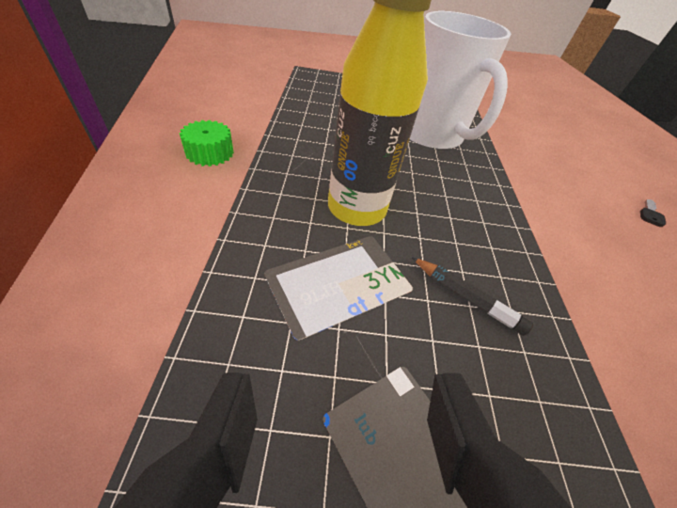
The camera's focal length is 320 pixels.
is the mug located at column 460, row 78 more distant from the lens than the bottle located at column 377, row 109 Yes
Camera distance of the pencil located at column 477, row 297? Somewhere near 206 millimetres.
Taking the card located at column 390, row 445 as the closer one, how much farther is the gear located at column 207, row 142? By about 110 millimetres.
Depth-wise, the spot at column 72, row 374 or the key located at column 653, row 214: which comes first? The spot at column 72, row 374.
